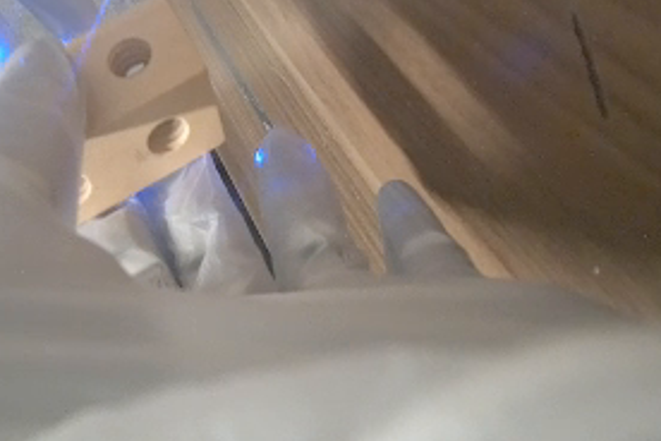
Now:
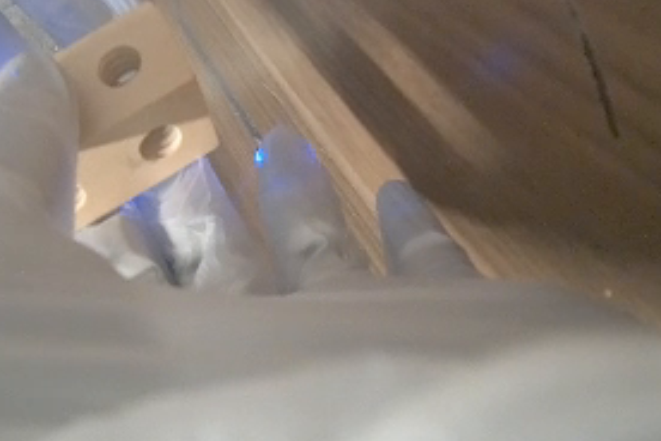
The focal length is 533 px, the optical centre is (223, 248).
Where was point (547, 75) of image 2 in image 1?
[539, 54]
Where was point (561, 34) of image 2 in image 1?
[553, 14]
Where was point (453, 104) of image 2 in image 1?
[452, 84]
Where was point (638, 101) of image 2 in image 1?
[624, 79]
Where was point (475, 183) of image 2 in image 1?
[472, 163]
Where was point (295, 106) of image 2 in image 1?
[302, 89]
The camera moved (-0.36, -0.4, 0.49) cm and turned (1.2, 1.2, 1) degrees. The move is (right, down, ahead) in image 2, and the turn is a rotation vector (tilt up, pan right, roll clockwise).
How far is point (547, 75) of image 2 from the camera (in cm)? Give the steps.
Match in image 1: (539, 54)
Lens distortion: small, but non-square pixels can throw off triangulation
Depth ≈ 12.4 cm
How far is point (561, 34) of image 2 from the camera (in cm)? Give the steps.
Match in image 1: (553, 14)
Lens distortion: small, but non-square pixels can throw off triangulation
Depth ≈ 11.6 cm
